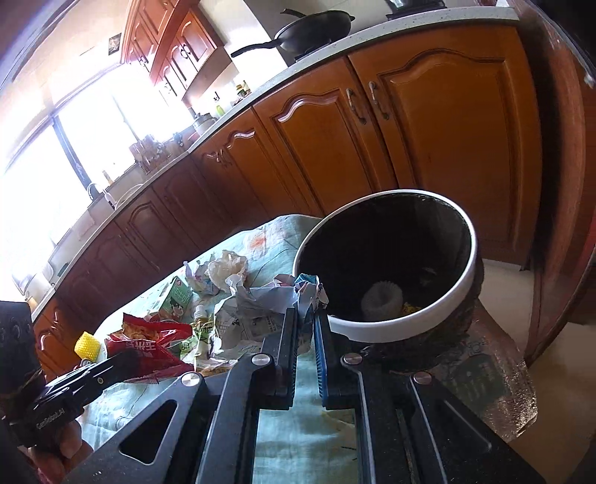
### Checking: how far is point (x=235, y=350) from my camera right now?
About 124 millimetres.

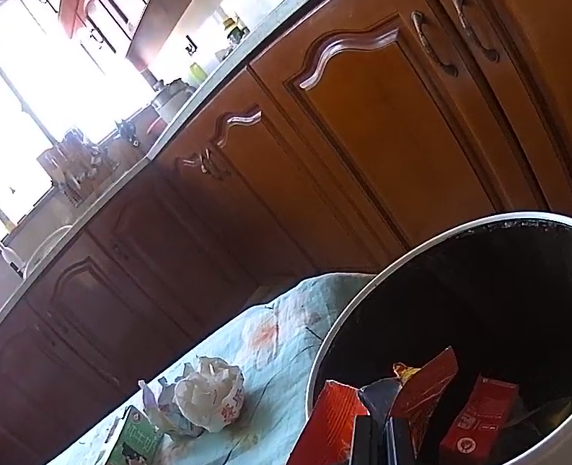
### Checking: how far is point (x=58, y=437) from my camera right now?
About 1337 millimetres.

